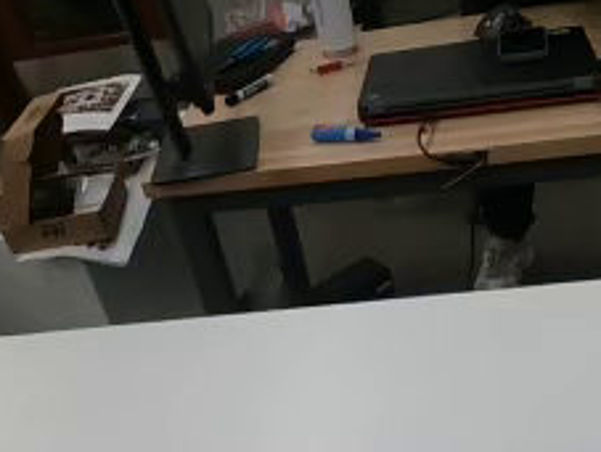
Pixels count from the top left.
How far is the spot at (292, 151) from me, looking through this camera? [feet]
It's roughly 4.1ft from the lens.
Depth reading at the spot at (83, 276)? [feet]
The camera is 5.3ft from the spot at (83, 276).
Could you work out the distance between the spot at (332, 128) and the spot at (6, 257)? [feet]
Straight line: 2.7ft.
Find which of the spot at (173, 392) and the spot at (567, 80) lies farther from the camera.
The farther one is the spot at (567, 80).
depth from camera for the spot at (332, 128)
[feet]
About 4.1ft from the camera.
